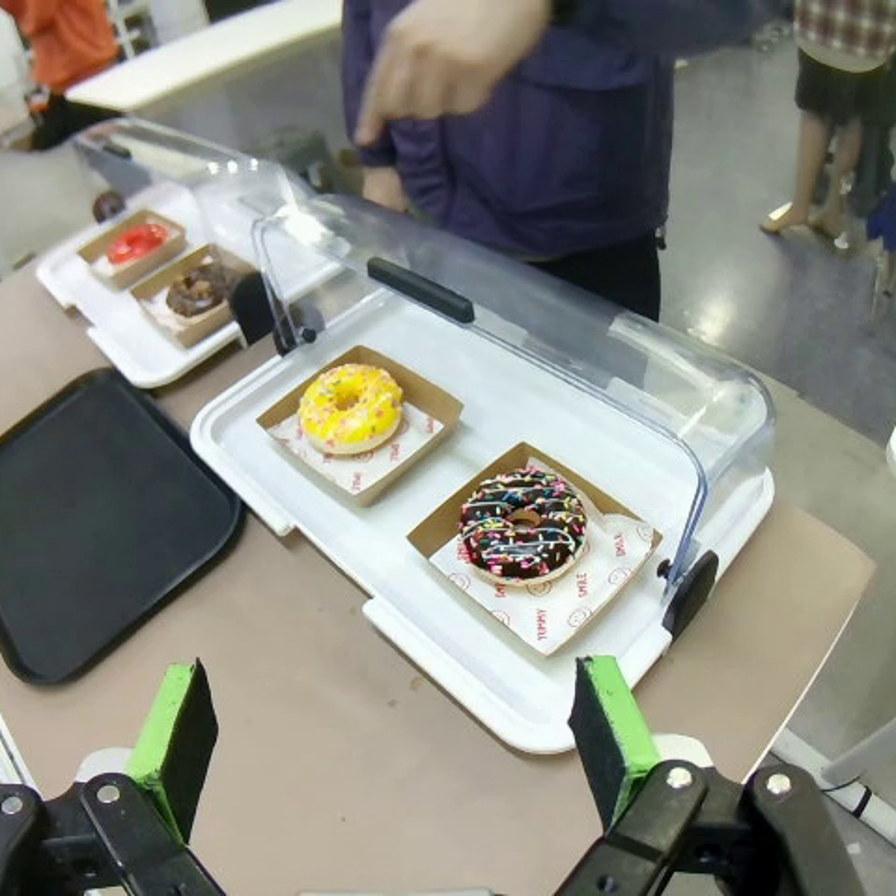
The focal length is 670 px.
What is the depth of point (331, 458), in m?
0.579
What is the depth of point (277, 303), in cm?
62.2
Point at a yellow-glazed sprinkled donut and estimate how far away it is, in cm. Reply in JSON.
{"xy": [350, 411], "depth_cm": 57.8}
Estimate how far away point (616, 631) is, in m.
0.446
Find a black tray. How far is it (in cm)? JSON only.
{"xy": [88, 512], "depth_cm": 59.1}
